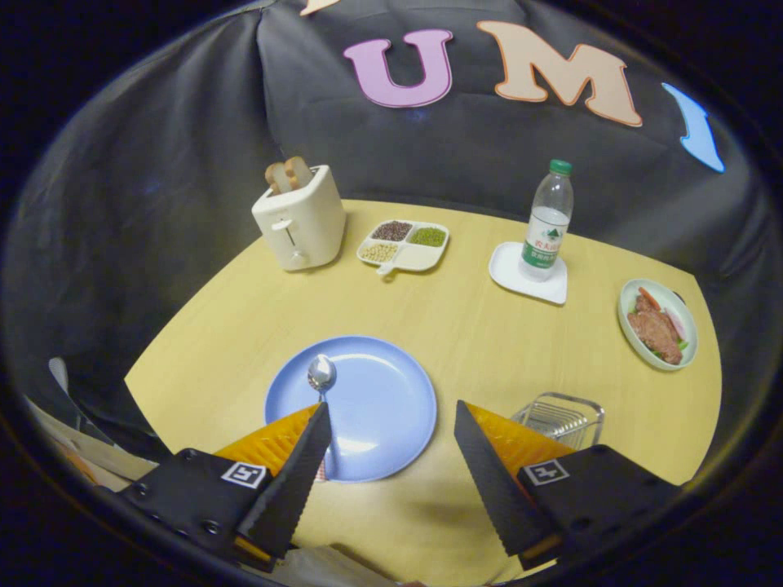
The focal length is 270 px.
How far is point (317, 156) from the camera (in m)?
0.72
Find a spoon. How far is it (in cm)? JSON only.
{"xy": [322, 368], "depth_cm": 33.2}
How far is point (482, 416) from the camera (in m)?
0.12
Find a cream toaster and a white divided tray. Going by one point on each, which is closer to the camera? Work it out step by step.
Cream toaster: at (300, 214), depth ≈ 40.7 cm
White divided tray: at (416, 258), depth ≈ 47.3 cm
Compare the depths: 40.7 < 47.3
Answer: cream toaster
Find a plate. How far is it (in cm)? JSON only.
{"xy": [380, 396], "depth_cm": 30.3}
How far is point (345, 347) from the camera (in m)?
0.35
